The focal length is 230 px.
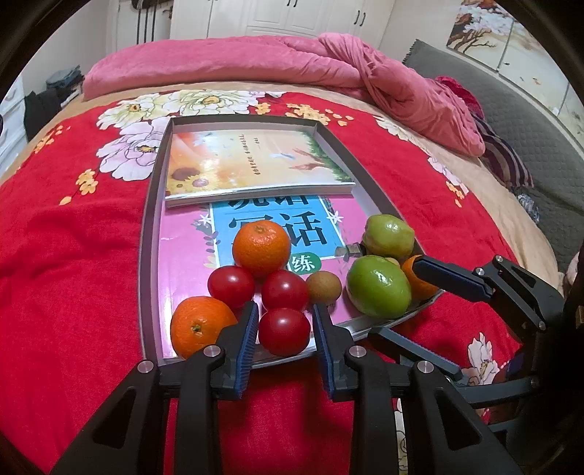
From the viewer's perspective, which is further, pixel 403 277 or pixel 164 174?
pixel 164 174

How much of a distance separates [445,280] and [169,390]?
156mm

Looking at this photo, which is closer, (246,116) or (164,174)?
(164,174)

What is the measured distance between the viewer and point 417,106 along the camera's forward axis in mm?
472

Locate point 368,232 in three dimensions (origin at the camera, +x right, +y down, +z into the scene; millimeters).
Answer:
(72, -15, 191)

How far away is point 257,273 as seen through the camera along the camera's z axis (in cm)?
14.8

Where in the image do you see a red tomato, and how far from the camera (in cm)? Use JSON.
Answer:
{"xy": [284, 331], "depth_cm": 10.5}

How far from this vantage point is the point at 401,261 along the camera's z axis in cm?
18.1

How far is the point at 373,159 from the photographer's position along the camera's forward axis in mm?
311

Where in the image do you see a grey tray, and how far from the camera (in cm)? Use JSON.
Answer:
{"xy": [150, 234], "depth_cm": 14.5}

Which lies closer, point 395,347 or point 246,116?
point 395,347

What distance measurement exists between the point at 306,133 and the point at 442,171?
293 mm

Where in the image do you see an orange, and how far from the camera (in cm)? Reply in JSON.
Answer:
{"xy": [261, 249], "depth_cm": 14.4}

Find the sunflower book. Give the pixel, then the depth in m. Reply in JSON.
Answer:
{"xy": [252, 164], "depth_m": 0.231}

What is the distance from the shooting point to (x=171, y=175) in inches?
7.65

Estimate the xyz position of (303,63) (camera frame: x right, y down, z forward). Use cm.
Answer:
(4.7, -57.0, 51.2)

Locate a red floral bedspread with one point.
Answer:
[73,256]

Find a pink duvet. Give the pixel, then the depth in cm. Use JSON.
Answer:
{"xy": [256, 62], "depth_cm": 47.0}

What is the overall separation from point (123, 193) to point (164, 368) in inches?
7.38

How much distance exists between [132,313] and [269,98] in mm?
436

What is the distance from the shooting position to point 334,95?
21.70 inches

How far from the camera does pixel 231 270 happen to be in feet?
0.441

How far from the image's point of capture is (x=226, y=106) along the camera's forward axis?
1.066 feet
